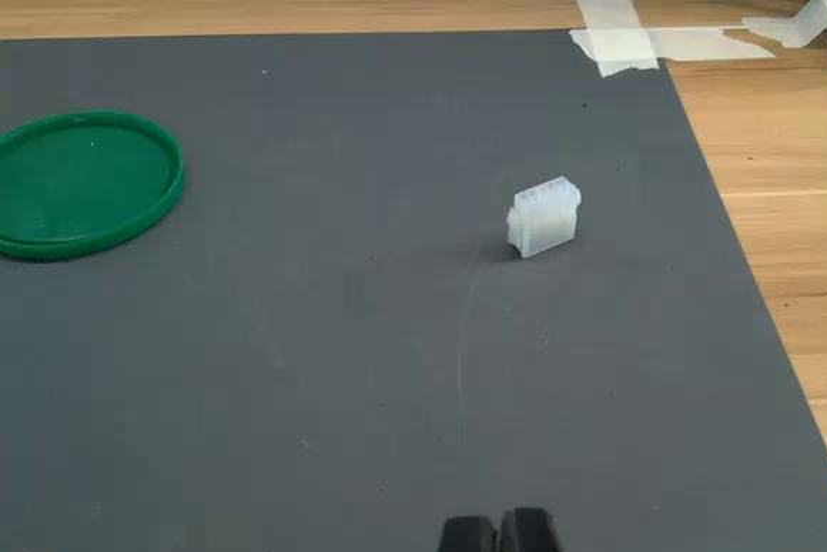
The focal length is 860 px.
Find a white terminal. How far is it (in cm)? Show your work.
Pixel: (543, 213)
Edge pixels: (508, 231), (579, 201)
Size in pixels = √((579 − 508)² + (231 − 201)²) = 77 px
True size ≈ 2.9 cm
Depth = focal length × true size / size in pixels = 860 × 2.9 / 77 = 32.4 cm
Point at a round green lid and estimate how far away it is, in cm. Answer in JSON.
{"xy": [90, 179], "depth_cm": 35.8}
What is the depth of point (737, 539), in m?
0.259
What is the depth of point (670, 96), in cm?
40.9
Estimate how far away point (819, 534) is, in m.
0.261
